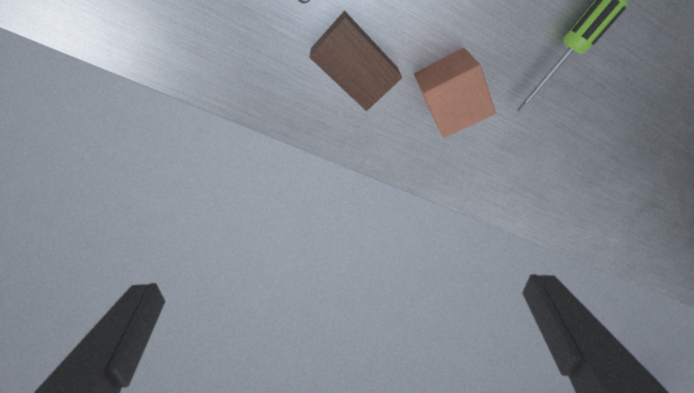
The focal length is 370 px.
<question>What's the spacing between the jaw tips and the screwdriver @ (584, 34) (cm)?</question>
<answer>About 31.8 centimetres straight-line.</answer>
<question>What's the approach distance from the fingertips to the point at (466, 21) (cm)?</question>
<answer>Roughly 27.0 centimetres.</answer>
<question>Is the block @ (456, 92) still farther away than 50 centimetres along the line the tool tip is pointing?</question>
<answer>no</answer>
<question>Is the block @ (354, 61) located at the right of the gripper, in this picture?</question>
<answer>yes</answer>
